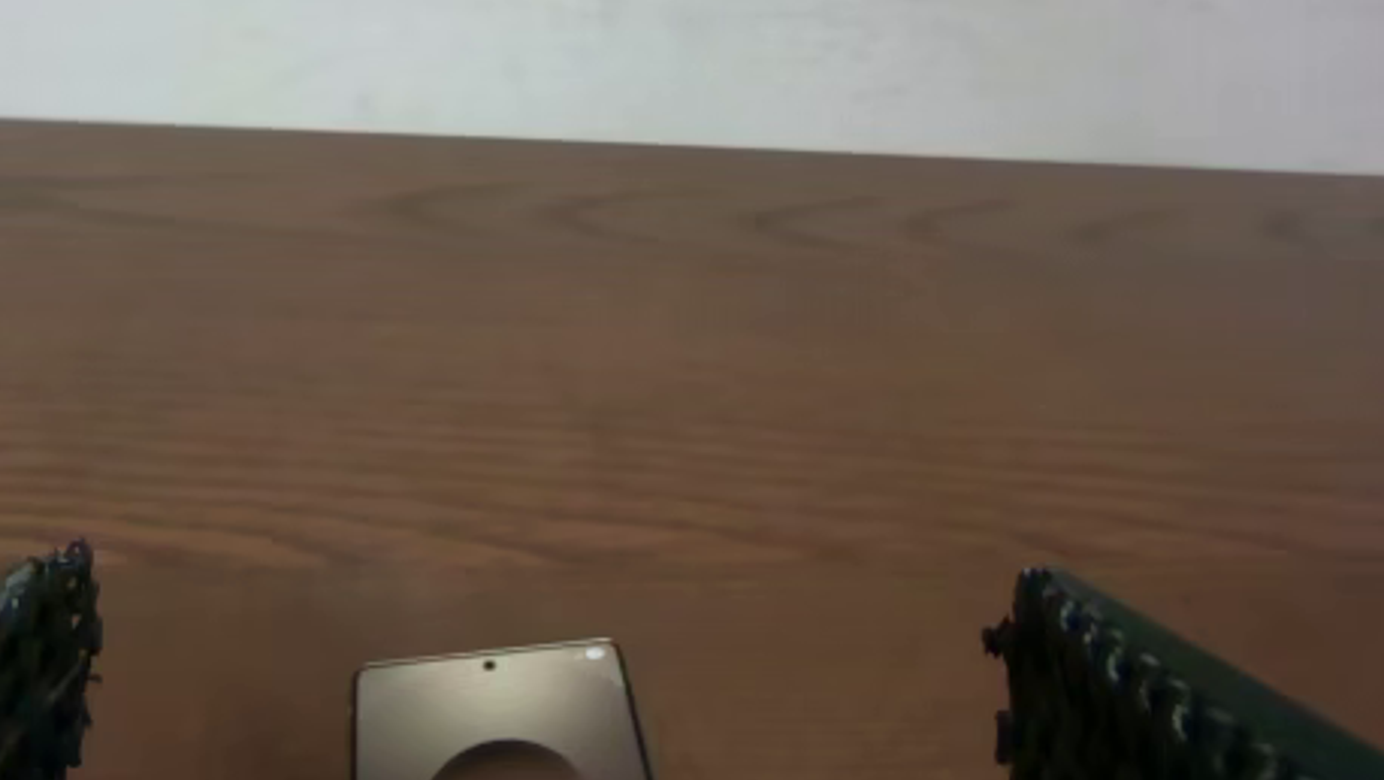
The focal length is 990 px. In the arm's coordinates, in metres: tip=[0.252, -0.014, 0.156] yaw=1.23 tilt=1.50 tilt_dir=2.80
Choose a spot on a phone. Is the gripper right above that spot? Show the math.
Phone: at (500, 742)
Where the gripper would land: below the image
Gap right in the image ≈ -0.005 m
Gap up in the image ≈ 0.100 m
Image right, in the arm's axes = (cos(yaw), sin(yaw)) = (cos(1.23), sin(1.23)) = (0.334, 0.942)
Image up, in the arm's axes = (-sin(yaw), cos(yaw)) = (-0.942, 0.334)
Move = gap right × image right + gap up × image up = -0.005 × (0.334, 0.942) + 0.100 × (-0.942, 0.334) = (-0.096, 0.029) m
New position = tip + move = (0.252, -0.014) + (-0.096, 0.029) = (0.156, 0.015) m
Length of the move = √((-0.096)² + 0.029²) = 0.100 m
Lined up (within 0.02 m)? 0.100 ≥ 0.02, so no
